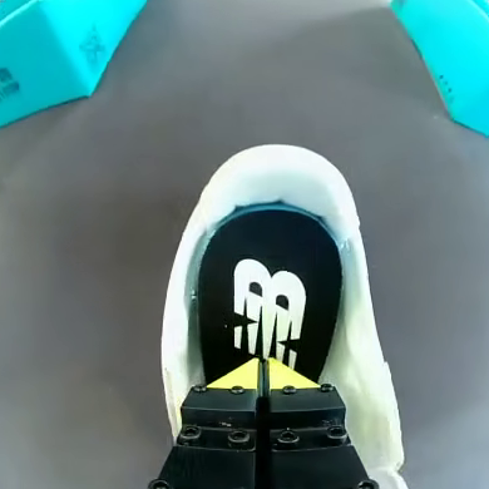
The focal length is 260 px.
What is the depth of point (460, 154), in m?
0.222
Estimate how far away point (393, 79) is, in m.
0.225
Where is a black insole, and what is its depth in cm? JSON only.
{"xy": [270, 267], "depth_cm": 9.6}
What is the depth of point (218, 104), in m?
0.200
